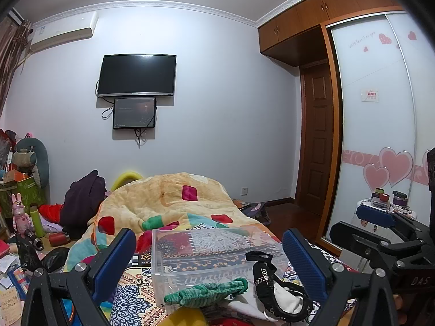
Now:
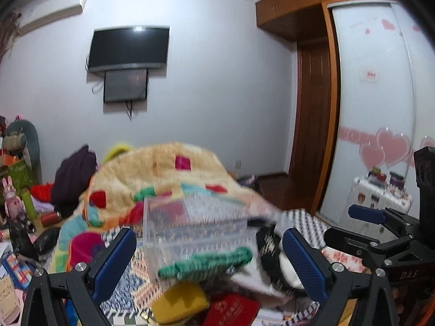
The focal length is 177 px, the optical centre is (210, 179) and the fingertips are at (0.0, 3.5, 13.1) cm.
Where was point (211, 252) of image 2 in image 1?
[212, 282]
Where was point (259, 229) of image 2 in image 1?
[257, 261]
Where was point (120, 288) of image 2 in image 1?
[129, 310]
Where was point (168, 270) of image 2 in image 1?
[173, 296]
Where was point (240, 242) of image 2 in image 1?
[241, 272]
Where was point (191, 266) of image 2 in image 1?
[192, 294]
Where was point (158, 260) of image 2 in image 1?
[164, 287]
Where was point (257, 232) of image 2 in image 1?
[255, 263]
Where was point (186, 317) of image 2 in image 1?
out of view
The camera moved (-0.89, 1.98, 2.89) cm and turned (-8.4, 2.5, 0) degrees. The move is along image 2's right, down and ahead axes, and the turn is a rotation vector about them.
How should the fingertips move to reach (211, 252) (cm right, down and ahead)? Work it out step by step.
Match in image 1: (212, 282)
Lens distortion: too large to triangulate
Depth by eye ≈ 24.5 cm
Right of the camera ≈ 0.2 cm
Down from the camera ≈ 10.7 cm
From the fingertips = (right, down, depth) - fingertips = (0.2, 10.7, 24.5) - (0.0, 3.5, 13.1) = (0.2, 7.2, 11.4) cm
If I closed now, would that point be between the fingertips? no
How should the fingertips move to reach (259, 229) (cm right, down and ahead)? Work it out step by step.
Match in image 1: (257, 261)
Lens distortion: too large to triangulate
Depth by eye ≈ 24.2 cm
Right of the camera ≈ 7.2 cm
Down from the camera ≈ 7.3 cm
From the fingertips = (right, down, depth) - fingertips = (7.2, 7.3, 24.2) - (0.0, 3.5, 13.1) = (7.2, 3.8, 11.1) cm
If I closed now, would that point be between the fingertips? no
